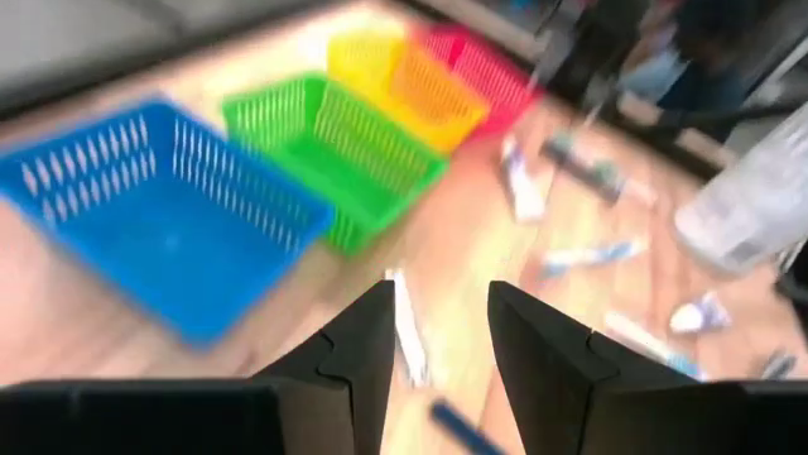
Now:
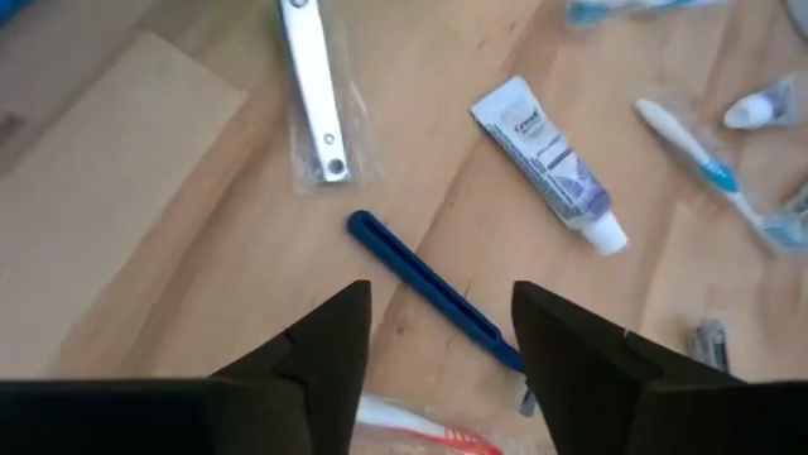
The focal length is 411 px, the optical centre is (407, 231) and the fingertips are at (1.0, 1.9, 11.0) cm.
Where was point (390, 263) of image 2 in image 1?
[458, 439]
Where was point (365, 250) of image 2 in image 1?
[442, 429]
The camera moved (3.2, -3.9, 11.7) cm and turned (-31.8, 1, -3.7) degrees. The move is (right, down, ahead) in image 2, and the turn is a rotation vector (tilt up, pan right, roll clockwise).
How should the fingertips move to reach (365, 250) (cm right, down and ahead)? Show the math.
Same point in image 1: (442, 429)
Lens distortion: small
Corrected for the turn = (442, 429) rotated by (31.8, -1, 3.7) degrees = (427, 189)
Parallax in x = 427 - 365 = 62 px
Pixels from centre = 427 - 407 = 20 px
Depth = (focal length × move right - pixels from centre × move ahead) / parallax = (411 × 3.2 - 20 × 11.7) / 62 = (1315.2 - 234) / 62 = 1081.2 / 62 = 17.4 cm
Right of the camera = (x - centre x) × depth / focal length = (365 - 407) × 17.4 / 411 = -1.8 cm
Down from the camera = (y - centre y) × depth / focal length = (250 - 231) × 17.4 / 411 = 0.8 cm
From the fingertips = (right, down, depth) - fingertips = (-1.8, 0.8, 17.4) - (1.0, 1.9, 11.0) = (-2.8, -1.1, 6.4) cm
Would the fingertips close on that exact spot? no
